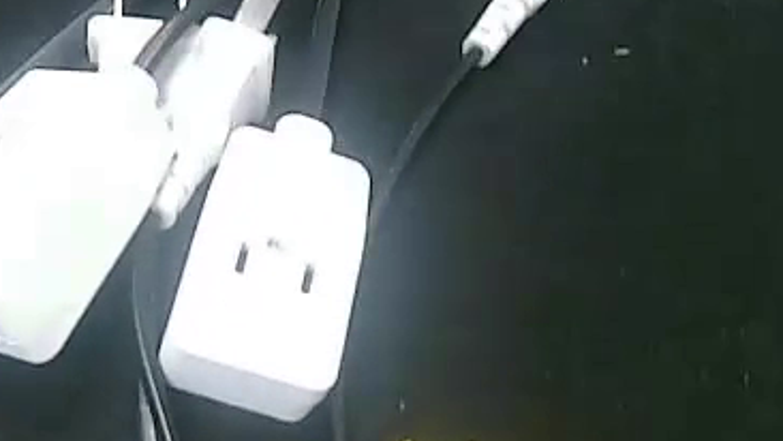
**With the gripper opened to 5 cm, will the white outlet block fit between the fingers? Answer yes or no.**
yes

**What's the range from the camera to the white outlet block? Report lengths in cm. Just the number.**
17.1

**how big is the white outlet block lengthwise
Report lengths in cm. Just the number.**
5.8

